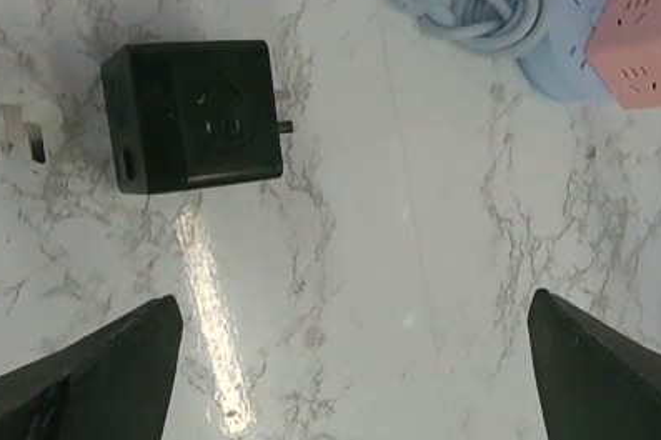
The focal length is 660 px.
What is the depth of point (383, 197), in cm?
37.9
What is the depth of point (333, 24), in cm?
35.5
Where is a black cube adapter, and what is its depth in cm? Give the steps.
Pixel: (188, 105)
Endpoints: (111, 124), (274, 101)
Size in pixels = sqrt((274 - 111)^2 + (124 - 101)^2) = 165 px
True size ≈ 7.0 cm
Distance = focal length * true size / size in pixels = 660 * 7.0 / 165 = 28.0 cm
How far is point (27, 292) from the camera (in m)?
0.285
